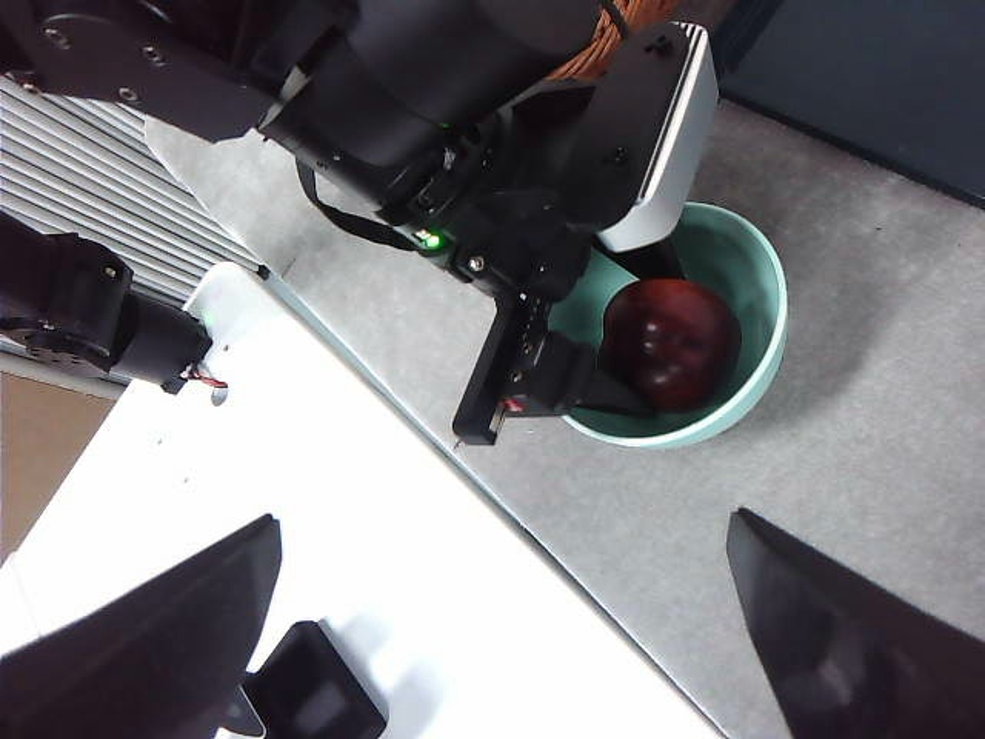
Shift needed to aim at the teal bowl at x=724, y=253, excluding any forward motion? (Unit: mm) Count right and up as positive.

(100, 6)

Distance the end effector must still advance to draw even with the teal bowl? (Unit: mm)

212

